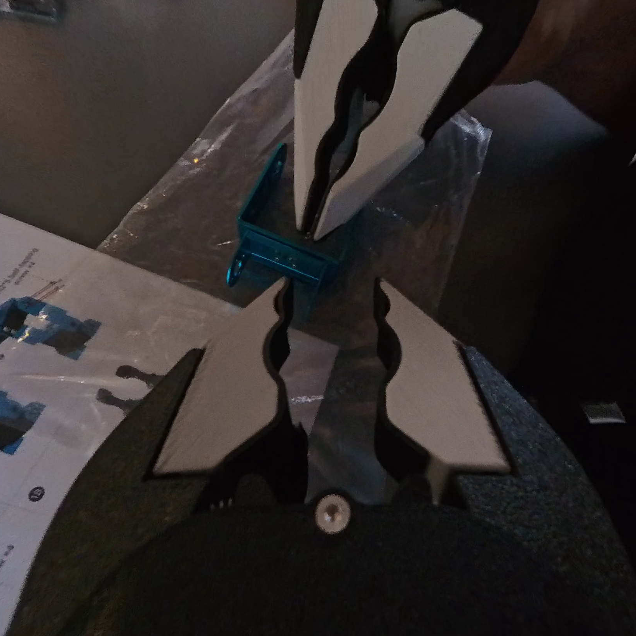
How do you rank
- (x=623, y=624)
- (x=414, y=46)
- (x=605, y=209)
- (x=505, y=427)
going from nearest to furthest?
1. (x=623, y=624)
2. (x=505, y=427)
3. (x=414, y=46)
4. (x=605, y=209)

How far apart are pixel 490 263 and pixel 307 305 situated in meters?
0.127

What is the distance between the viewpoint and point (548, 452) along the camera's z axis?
6.3 centimetres

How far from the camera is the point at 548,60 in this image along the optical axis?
0.570 ft

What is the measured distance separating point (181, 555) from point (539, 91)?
15.42 inches

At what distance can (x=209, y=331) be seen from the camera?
161 mm

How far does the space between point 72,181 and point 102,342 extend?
9.3 centimetres

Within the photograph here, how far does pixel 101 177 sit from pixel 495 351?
0.803 ft

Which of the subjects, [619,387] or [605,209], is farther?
[605,209]

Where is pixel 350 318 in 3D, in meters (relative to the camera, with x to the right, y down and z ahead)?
(0.019, 0.000, 0.174)

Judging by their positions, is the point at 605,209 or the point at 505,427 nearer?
the point at 505,427

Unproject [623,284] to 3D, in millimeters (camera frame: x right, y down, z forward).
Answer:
(163, -18, 155)

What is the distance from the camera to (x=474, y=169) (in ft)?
0.731

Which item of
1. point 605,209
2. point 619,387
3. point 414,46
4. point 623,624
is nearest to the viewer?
point 623,624

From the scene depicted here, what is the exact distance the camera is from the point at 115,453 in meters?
0.068

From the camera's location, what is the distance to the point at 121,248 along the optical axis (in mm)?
168

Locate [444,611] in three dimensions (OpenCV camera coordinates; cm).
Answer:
(1.7, 3.9, 4.2)

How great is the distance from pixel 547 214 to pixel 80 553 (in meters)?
0.291

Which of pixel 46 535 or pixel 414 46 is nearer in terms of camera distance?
pixel 46 535

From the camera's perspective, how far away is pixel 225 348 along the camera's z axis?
94mm

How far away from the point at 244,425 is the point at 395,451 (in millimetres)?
35

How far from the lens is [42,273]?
6.24 inches

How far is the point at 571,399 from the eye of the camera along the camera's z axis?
6.11 inches
